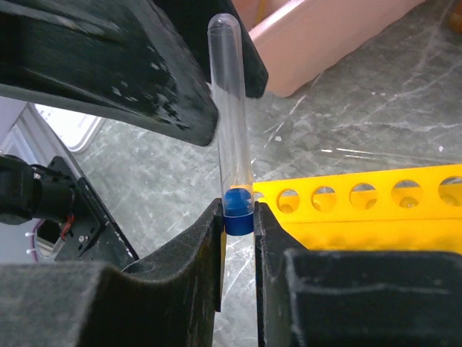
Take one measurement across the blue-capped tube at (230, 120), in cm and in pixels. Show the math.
Real size ≈ 8.8 cm
Edges: (222, 13), (240, 234)
Apparent size = √((240 − 222)² + (234 − 13)²) = 222 px
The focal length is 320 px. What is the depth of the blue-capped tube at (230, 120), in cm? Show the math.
Distance = focal length × real size ÷ apparent size = 320 × 8.8 ÷ 222 = 12.7 cm
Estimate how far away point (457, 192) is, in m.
0.232
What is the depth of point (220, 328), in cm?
38.2
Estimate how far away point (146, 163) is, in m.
0.497
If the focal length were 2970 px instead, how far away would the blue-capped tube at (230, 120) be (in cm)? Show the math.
Distance = focal length × real size ÷ apparent size = 2970 × 8.8 ÷ 222 = 117.7 cm
